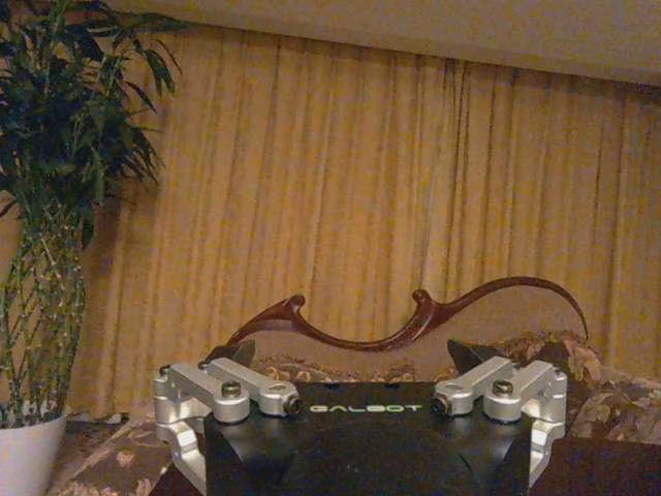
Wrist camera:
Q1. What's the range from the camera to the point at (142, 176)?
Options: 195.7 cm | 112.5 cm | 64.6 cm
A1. 195.7 cm

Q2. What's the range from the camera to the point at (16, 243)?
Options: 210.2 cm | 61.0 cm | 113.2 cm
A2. 210.2 cm

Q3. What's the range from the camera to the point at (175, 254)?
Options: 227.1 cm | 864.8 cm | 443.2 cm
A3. 227.1 cm

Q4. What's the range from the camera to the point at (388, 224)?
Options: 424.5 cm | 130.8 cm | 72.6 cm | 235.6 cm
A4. 235.6 cm

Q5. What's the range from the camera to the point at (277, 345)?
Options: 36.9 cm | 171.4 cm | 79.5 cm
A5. 171.4 cm

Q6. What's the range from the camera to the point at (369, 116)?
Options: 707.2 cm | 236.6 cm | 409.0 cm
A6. 236.6 cm

